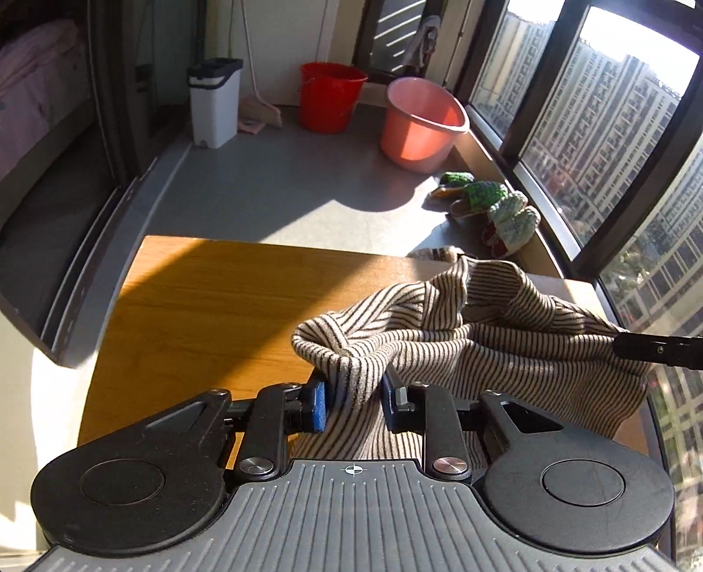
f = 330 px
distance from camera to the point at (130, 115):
0.783m
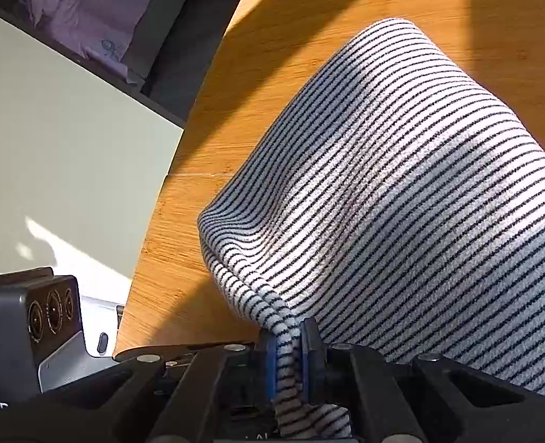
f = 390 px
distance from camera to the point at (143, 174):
0.818m
